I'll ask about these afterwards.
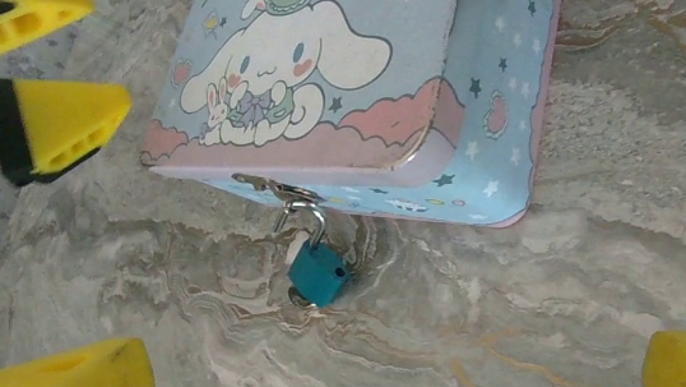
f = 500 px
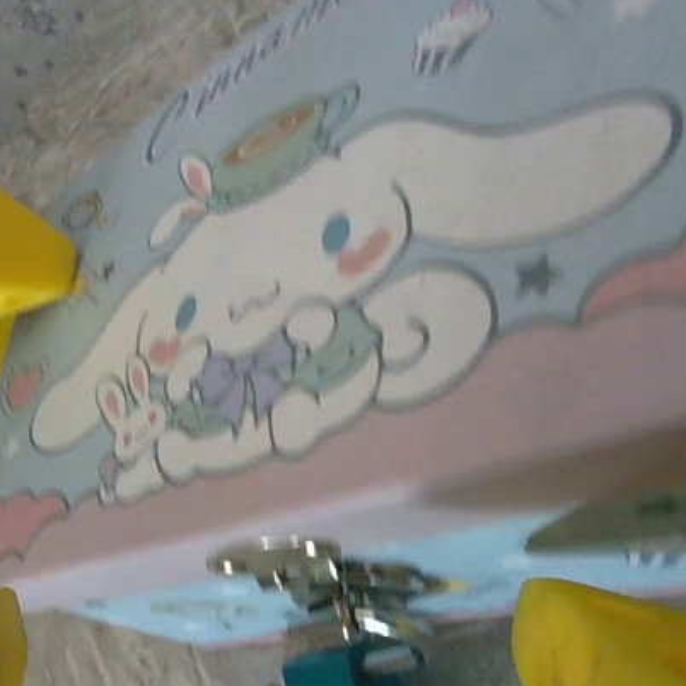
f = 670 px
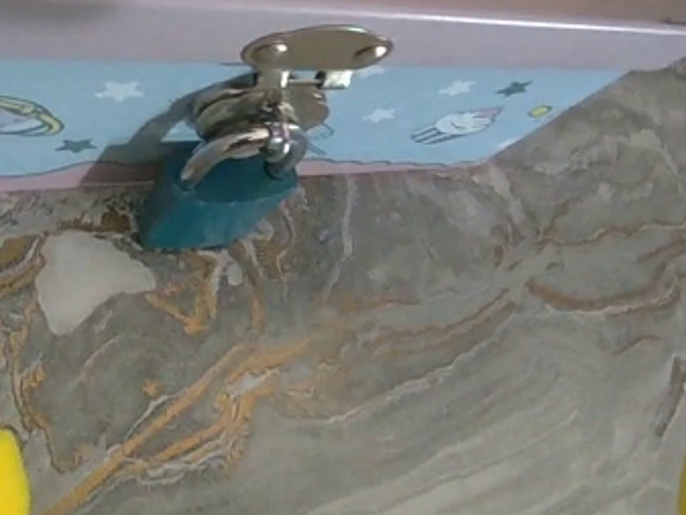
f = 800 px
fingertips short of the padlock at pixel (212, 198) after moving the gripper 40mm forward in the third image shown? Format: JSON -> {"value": true}
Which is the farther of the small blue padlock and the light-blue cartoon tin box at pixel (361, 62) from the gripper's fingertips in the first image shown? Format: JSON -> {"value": "small blue padlock"}
